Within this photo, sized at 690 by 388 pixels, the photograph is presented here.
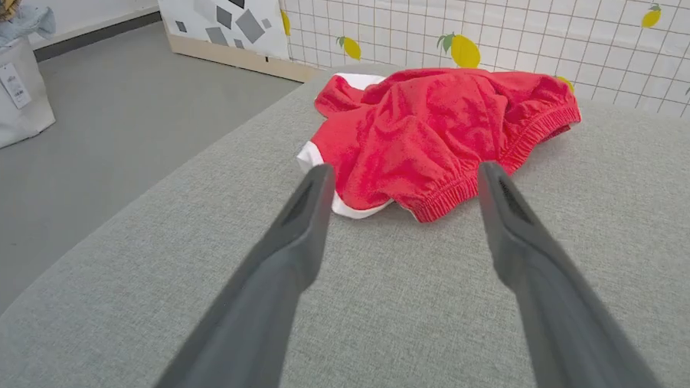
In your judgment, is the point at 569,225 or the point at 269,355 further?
the point at 569,225

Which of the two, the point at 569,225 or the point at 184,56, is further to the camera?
the point at 184,56

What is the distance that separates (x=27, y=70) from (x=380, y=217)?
1.30 m

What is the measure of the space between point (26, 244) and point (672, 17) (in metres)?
1.42

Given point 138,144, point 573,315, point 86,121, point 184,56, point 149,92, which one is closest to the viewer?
point 573,315

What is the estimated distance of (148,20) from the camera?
5.910ft

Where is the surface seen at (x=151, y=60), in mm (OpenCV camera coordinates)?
(-767, -535, 1510)

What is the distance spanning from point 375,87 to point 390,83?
0.02 metres

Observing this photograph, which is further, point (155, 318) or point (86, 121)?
point (86, 121)

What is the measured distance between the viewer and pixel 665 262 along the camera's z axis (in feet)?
0.73

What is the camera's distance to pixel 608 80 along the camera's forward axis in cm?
78.5

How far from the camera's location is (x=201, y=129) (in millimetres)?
1112

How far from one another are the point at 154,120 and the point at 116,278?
1023 millimetres

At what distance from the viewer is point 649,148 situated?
0.32 metres

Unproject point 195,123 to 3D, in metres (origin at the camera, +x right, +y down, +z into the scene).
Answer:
(-0.440, -0.212, 1.141)

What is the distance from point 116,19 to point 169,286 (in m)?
1.89

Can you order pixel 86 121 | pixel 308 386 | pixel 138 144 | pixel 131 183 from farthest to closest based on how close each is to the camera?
pixel 86 121
pixel 138 144
pixel 131 183
pixel 308 386

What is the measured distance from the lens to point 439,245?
25.5cm

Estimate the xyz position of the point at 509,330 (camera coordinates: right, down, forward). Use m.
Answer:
(0.092, 0.077, 0.209)

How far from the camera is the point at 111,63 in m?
1.50

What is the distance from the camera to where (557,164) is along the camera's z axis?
0.30 metres

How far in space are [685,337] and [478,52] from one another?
0.85m

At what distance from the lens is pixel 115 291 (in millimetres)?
271
